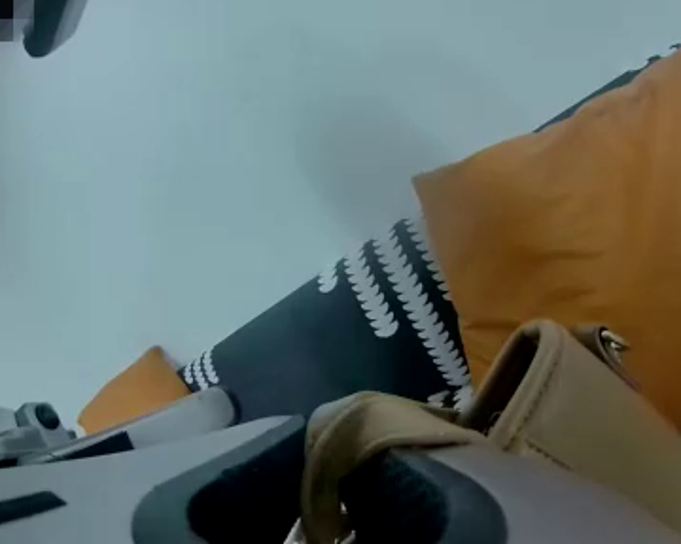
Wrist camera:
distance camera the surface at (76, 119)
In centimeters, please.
Around 67.6 cm.
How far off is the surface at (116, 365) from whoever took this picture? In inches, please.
Roughly 43.5 in from the viewpoint.
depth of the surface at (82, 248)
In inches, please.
About 35.0 in from the camera.
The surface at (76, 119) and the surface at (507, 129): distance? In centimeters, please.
Close to 123.3 cm.
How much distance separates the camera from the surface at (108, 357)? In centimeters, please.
Approximately 110.2 cm.
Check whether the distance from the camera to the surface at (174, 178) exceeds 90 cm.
Nope
